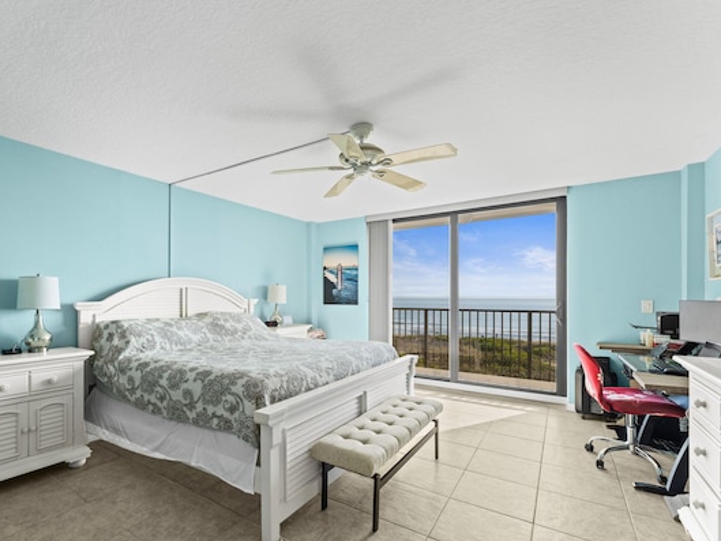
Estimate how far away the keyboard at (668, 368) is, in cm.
269.1
